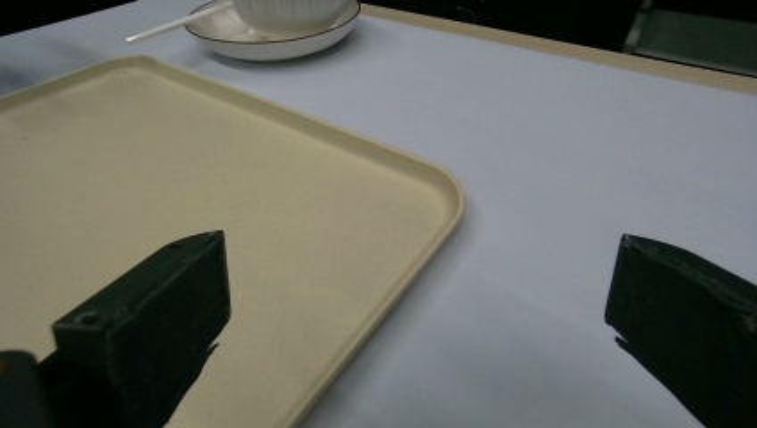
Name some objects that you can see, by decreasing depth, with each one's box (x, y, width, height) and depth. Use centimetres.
- white saucer: [186, 0, 175, 61], 41.3 cm
- beige tray: [0, 57, 464, 371], 26.9 cm

